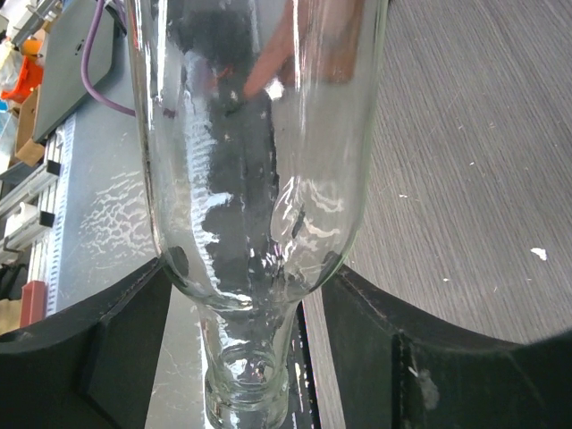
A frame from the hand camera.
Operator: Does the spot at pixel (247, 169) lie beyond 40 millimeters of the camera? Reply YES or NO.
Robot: YES
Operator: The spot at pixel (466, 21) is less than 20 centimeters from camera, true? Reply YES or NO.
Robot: NO
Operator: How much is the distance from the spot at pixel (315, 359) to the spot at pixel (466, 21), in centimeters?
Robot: roughly 33.1 centimeters
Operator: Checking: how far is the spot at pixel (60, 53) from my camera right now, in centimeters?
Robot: Roughly 93.2 centimeters.
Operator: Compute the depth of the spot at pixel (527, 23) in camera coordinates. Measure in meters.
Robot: The camera is 0.329 meters from the spot at pixel (527, 23).
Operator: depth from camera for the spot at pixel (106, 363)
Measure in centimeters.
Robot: 8.2 centimeters or so.
